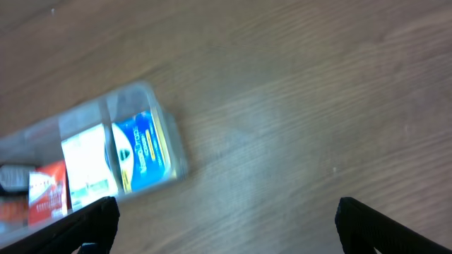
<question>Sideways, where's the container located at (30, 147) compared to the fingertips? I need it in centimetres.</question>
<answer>left: 30.5</answer>
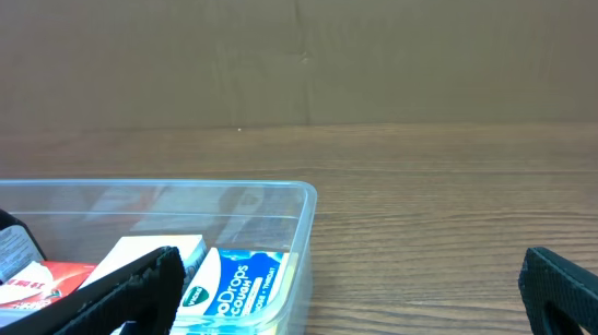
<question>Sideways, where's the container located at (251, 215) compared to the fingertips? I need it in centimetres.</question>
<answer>left: 8.4</answer>
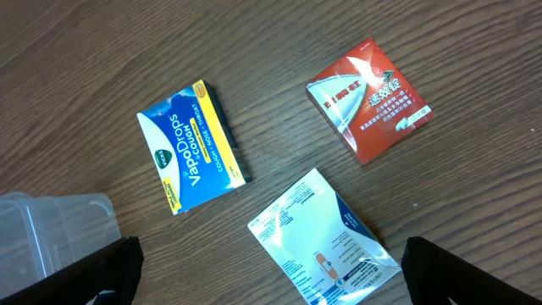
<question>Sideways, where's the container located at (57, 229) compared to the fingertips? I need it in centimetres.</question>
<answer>left: 17.2</answer>
